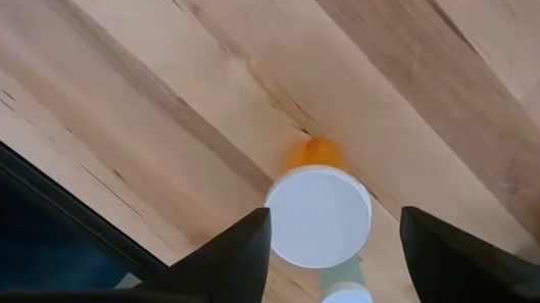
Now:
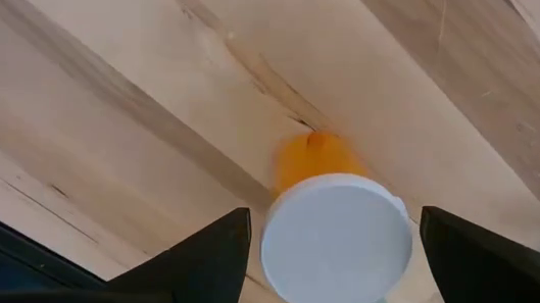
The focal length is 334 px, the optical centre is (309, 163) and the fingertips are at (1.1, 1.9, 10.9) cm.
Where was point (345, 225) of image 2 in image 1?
[321, 199]
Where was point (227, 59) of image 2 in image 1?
[249, 81]
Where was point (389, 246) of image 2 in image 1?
[353, 216]
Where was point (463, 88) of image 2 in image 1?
[433, 109]
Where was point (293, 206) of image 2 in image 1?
[285, 188]
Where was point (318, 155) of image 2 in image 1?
[314, 156]
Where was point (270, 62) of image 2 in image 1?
[282, 85]
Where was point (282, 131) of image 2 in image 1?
[287, 136]
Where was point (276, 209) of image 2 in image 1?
[272, 189]
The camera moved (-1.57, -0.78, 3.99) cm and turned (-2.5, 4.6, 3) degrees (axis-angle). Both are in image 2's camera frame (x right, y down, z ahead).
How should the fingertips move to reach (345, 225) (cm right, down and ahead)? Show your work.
Same point in image 1: (321, 199)
Lens distortion: small
Without the rotation = (321, 199) rotated by (2.5, -4.6, -3) degrees = (296, 184)
Parallax in x = 296 - 345 = -49 px
Pixels from centre = 296 - 309 = -13 px
Depth = (focal length * move right - pixels from centre * move ahead) / parallax = (334 * (-1.57) - (-13) * 3.99) / (-49) = (-524.38 - (-51.87)) / (-49) = -472.51 / (-49) = 9.6 cm
Right of the camera = (x - centre x) * depth / focal length = (345 - 309) * 9.6 / 334 = 1.0 cm
Down from the camera = (y - centre y) * depth / focal length = (225 - 163) * 9.6 / 334 = 1.8 cm
Offset = (right, down, depth) - fingertips = (1.0, 1.8, 9.6) - (1.1, 1.9, 10.9) = (-0.1, -0.1, -1.3) cm
Between the fingers? yes
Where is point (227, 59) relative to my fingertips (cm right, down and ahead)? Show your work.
Same point in image 1: (249, 81)
Lens distortion: small, but the parallax is too slight for a reliable depth
Depth by eye: about 13.8 cm
Right of the camera = (x - centre x) * depth / focal length = (227 - 309) * 13.8 / 334 = -3.4 cm
Down from the camera = (y - centre y) * depth / focal length = (59 - 163) * 13.8 / 334 = -4.3 cm
Offset = (right, down, depth) - fingertips = (-3.4, -4.3, 13.8) - (1.1, 1.9, 10.9) = (-4.5, -6.2, 2.9) cm
Between the fingers? no
